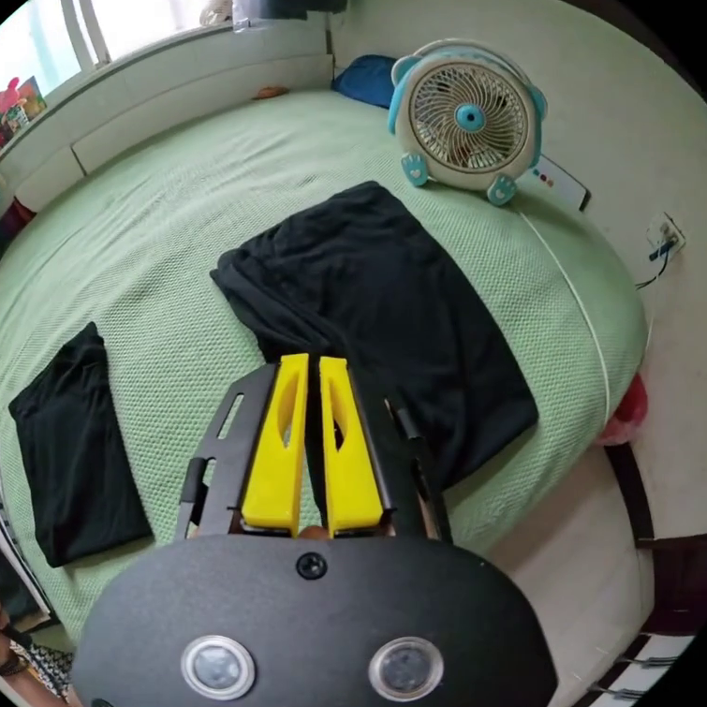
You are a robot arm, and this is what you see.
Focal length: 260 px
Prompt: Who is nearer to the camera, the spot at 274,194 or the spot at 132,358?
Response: the spot at 132,358

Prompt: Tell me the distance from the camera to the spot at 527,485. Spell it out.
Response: two hundred fifty-five millimetres

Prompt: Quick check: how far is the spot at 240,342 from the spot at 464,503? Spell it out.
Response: three hundred eighteen millimetres

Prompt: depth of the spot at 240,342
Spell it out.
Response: two hundred ninety-seven millimetres

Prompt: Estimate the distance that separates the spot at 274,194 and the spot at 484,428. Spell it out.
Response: five hundred one millimetres

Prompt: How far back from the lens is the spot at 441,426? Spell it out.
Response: two hundred forty-four millimetres

